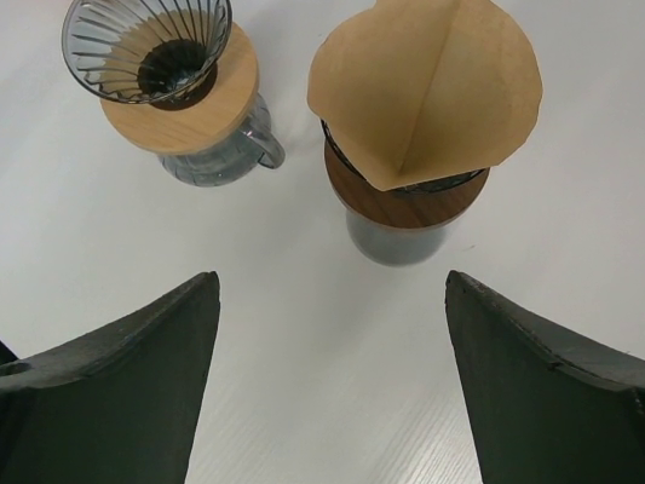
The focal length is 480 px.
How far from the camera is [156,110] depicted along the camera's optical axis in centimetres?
34.3

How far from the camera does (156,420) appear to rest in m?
0.10

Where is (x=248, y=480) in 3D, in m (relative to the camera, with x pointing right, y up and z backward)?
(-0.058, -0.187, -0.375)

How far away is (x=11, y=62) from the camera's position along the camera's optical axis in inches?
19.46

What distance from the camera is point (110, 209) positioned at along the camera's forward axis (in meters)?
0.44

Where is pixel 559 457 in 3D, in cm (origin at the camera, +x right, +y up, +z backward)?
(3.8, -3.4, -7.5)

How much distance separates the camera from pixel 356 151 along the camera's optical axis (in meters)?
0.22

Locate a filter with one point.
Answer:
[426,81]

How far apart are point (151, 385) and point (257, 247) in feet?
1.06

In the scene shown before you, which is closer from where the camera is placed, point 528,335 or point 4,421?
point 4,421

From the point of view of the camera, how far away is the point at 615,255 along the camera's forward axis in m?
0.39

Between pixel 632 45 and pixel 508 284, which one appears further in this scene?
pixel 632 45

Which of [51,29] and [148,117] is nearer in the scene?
[148,117]

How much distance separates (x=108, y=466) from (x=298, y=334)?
0.32 meters

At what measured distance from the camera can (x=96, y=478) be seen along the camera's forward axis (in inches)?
3.01

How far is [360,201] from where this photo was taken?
27.6 centimetres

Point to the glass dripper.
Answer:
(148,27)

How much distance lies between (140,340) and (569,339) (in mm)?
83

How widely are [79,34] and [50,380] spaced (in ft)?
1.01
